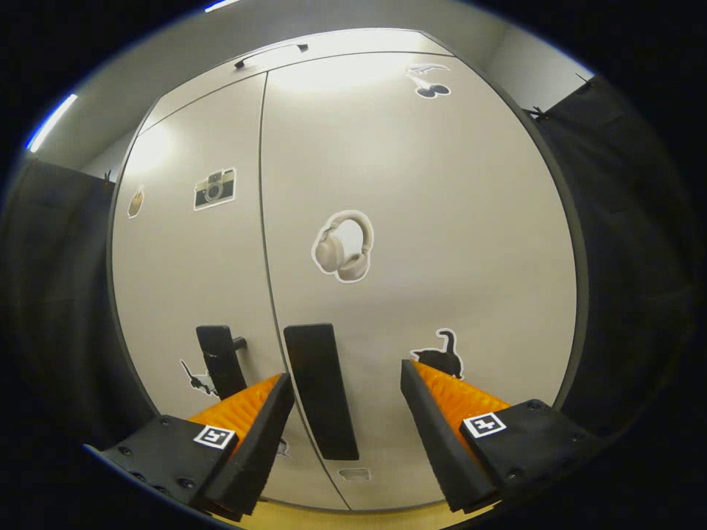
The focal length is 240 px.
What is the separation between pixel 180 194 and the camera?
0.20 meters

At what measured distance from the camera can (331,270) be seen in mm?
184

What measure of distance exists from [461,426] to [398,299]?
0.391 ft

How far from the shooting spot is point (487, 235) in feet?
0.56

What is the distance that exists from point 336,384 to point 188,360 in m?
0.17

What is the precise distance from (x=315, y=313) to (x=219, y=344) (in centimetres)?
8.4

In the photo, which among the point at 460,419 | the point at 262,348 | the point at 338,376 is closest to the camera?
the point at 460,419

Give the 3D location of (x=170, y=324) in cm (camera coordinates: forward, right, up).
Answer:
(19.5, -20.0, -7.3)

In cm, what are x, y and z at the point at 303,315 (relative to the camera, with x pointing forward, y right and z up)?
(18.6, -4.0, -4.7)

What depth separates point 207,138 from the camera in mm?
202

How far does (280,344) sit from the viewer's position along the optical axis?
0.615 feet

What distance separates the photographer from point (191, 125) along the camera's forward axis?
20.5 cm

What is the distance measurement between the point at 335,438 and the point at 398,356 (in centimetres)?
10.2

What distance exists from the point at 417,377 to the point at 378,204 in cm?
14.4

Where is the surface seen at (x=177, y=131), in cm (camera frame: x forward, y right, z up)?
(20.7, -23.9, 21.6)

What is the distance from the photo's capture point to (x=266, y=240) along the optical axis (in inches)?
7.51

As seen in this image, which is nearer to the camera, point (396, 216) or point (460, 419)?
point (460, 419)

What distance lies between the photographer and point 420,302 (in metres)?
0.18

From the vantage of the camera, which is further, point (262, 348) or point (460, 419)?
point (262, 348)

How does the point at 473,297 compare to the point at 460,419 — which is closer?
the point at 460,419

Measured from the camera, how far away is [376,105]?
0.18 meters

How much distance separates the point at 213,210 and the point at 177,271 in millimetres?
83

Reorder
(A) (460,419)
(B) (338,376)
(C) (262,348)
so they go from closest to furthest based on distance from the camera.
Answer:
1. (A) (460,419)
2. (B) (338,376)
3. (C) (262,348)
